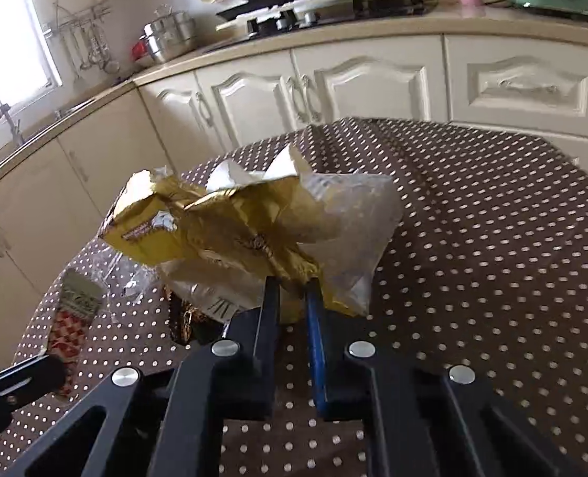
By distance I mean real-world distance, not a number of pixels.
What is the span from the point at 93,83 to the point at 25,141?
1.798 ft

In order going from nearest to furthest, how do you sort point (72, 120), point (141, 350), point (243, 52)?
point (141, 350) → point (243, 52) → point (72, 120)

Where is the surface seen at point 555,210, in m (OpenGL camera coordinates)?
(0.201, 0.015, -0.188)

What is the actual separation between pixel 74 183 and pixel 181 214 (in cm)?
125.9

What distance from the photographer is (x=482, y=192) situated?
22.7 cm

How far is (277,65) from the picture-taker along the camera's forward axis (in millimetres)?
824

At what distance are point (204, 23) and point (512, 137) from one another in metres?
1.714

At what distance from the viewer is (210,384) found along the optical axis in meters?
0.069

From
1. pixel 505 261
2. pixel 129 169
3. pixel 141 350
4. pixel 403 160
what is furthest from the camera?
pixel 129 169

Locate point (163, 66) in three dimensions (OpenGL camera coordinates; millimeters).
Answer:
(-548, 709, -1137)

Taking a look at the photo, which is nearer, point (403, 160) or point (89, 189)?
point (403, 160)

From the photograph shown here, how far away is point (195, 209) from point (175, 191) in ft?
0.048

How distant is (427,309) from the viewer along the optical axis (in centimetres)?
17.1

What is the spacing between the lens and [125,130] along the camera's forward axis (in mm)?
1203

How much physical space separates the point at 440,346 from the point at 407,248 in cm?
7.6

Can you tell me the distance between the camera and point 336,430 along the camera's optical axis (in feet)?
0.446

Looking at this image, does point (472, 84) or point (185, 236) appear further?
point (472, 84)

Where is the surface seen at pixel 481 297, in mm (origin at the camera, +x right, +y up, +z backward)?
(109, -37, -165)

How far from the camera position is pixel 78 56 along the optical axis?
51.76 inches

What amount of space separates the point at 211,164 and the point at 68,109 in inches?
63.09

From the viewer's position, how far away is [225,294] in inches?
5.34

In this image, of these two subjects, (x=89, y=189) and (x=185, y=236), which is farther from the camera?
(x=89, y=189)

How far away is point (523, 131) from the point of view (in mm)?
594
